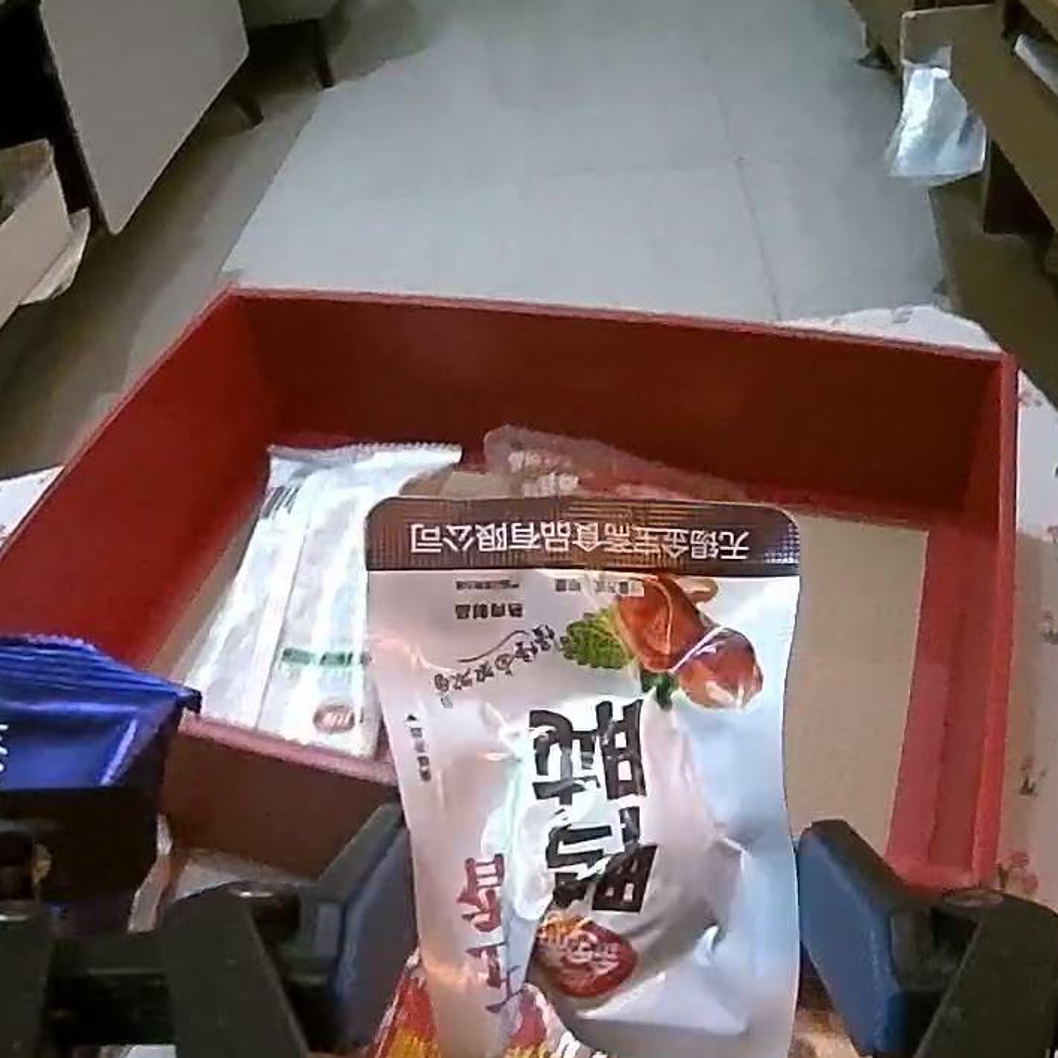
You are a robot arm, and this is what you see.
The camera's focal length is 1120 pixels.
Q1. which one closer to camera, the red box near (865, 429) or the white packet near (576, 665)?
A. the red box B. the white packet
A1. B

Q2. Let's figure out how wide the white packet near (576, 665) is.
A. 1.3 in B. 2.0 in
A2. B

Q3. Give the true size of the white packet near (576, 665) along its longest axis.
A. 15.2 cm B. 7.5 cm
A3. B

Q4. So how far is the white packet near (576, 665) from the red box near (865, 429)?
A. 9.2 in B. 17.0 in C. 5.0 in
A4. A

